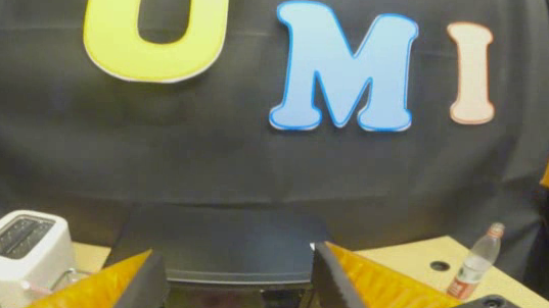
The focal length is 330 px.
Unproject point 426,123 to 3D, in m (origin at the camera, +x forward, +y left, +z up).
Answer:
(0.750, -0.381, 0.071)

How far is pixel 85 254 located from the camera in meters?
0.64

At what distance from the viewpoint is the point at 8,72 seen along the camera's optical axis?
1.687ft

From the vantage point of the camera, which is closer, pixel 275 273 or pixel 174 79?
pixel 275 273

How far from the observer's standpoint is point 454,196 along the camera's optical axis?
83.5 cm

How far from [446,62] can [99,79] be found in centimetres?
81.6

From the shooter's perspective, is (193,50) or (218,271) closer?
(218,271)

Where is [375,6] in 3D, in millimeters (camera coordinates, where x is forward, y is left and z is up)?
(665, -249, 377)

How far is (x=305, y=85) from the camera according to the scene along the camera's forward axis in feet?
2.21

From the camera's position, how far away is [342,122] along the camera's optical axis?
0.72 metres

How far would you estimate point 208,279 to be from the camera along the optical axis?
0.37m

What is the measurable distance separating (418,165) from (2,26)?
3.500 feet

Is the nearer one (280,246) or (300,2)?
(280,246)

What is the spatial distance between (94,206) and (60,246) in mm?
228

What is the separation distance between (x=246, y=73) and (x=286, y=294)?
47.2cm

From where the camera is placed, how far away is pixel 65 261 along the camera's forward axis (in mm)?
456

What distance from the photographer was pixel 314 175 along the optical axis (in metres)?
0.74
